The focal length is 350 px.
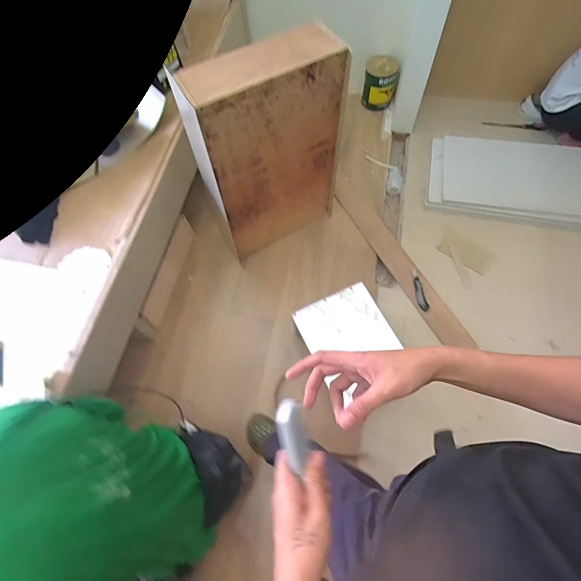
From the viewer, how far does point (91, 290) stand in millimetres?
1076

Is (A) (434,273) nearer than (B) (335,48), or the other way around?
(B) (335,48)

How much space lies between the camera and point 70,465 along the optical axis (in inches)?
25.11

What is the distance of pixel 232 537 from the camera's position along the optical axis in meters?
1.149

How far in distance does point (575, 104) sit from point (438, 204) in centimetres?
64.6

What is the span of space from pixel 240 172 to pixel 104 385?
2.960ft

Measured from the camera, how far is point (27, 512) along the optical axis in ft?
1.867

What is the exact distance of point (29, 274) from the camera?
3.750ft

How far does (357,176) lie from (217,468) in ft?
4.506

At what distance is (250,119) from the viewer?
1.014 meters

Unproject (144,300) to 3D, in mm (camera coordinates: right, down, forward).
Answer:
(-595, 40, 1429)

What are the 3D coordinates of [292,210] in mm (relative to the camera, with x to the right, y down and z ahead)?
(7, -330, 1450)

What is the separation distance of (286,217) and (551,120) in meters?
1.285

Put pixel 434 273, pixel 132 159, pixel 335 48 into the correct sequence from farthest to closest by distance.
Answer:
pixel 434 273 > pixel 132 159 > pixel 335 48

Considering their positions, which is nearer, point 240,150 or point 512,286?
point 240,150

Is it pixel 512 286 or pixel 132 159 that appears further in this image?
pixel 512 286

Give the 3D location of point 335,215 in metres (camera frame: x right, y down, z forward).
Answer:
(0.206, -0.340, 1.591)

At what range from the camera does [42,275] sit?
1.135m

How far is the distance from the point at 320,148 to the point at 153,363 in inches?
41.46

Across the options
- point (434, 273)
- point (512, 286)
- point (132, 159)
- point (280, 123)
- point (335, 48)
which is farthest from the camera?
point (512, 286)

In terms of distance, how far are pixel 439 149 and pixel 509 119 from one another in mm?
417

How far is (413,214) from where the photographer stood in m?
1.594

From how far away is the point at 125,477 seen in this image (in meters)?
0.699
